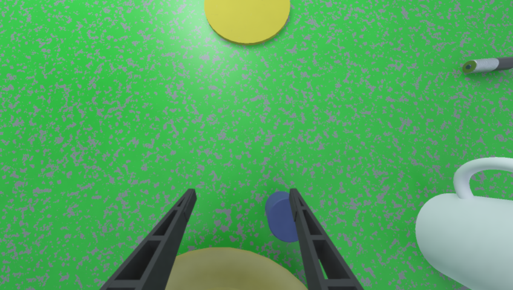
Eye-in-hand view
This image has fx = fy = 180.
> Test item: indicate whether the cylinder is located left or right of the gripper. Tell me briefly.
Confirmed: right.
> In the end effector frame, what up/down move lines me up with the cylinder? Tell me briefly.
A correction of 21 mm down.
> Checking alignment with pixel column 2, row 216: does the arm go left or right? Answer in a sentence.
I'm going with left.
